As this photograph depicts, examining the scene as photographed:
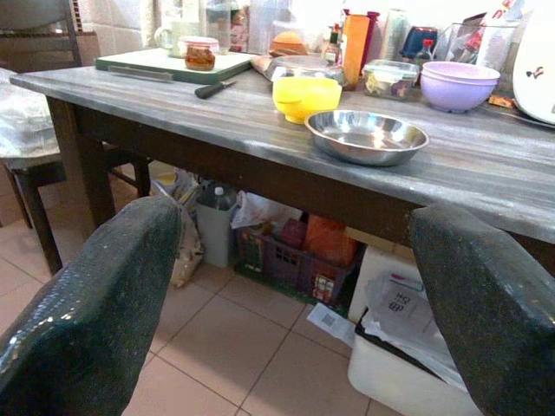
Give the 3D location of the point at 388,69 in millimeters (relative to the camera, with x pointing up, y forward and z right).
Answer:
(278, 737, 231)

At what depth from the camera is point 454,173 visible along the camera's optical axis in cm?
43.4

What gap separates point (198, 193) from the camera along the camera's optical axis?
119.0 centimetres

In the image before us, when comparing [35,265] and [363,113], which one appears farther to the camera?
[35,265]

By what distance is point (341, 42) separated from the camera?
775mm

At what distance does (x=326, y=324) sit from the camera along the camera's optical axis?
3.630ft

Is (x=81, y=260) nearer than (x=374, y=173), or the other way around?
(x=81, y=260)

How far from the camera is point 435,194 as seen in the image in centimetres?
38.2

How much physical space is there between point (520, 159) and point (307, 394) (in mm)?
747

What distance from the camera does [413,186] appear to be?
1.289 feet

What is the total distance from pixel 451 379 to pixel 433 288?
80.0cm

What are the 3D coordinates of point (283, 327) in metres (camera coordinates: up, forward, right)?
(-0.384, 1.095, 0.016)

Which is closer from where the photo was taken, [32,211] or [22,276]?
[32,211]

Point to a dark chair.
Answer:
[39,18]

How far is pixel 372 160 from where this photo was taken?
16.21 inches

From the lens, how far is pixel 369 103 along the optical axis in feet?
2.341

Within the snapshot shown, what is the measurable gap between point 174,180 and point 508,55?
96.5 cm

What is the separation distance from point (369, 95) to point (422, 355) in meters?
0.573
